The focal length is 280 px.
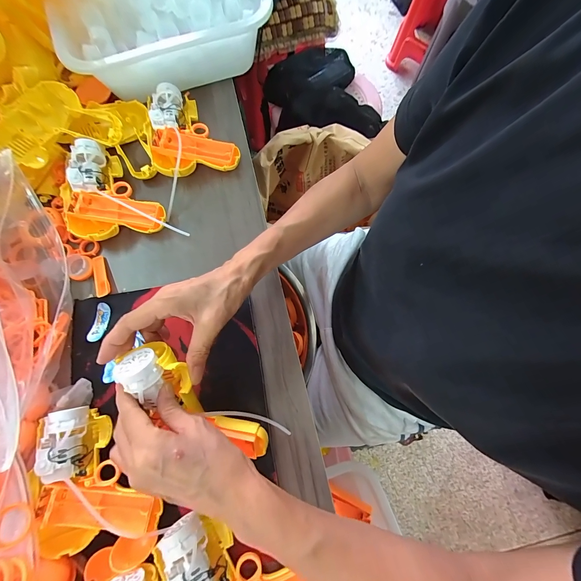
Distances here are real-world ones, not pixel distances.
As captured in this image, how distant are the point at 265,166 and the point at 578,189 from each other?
56.2 cm

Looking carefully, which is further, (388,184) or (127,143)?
(127,143)

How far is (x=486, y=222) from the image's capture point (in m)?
0.168

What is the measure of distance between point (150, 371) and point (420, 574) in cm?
26.8

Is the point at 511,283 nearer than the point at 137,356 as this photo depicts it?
Yes

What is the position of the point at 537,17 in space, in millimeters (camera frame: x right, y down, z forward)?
(139, -153, 154)

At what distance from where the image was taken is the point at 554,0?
149mm

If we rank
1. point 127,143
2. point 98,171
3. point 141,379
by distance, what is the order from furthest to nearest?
1. point 127,143
2. point 98,171
3. point 141,379

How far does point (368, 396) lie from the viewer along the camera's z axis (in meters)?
0.421

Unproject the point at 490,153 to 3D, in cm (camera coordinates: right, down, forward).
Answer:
(12.1, -8.2, 16.6)

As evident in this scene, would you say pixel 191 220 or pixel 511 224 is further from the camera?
pixel 191 220

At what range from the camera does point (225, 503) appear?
204 millimetres

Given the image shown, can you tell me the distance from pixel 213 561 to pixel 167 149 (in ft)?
1.626

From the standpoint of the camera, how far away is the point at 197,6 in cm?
39.3

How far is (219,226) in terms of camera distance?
39.8 centimetres

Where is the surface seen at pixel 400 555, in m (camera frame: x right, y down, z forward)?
(0.086, 0.207, 0.215)

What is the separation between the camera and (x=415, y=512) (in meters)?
0.887

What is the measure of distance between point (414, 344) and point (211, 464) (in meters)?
0.188

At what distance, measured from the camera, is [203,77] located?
0.428 metres

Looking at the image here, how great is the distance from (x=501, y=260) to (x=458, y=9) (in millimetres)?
1196

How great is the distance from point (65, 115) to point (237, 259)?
355 mm

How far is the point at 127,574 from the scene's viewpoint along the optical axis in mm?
266

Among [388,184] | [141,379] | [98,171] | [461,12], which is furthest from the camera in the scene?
[461,12]
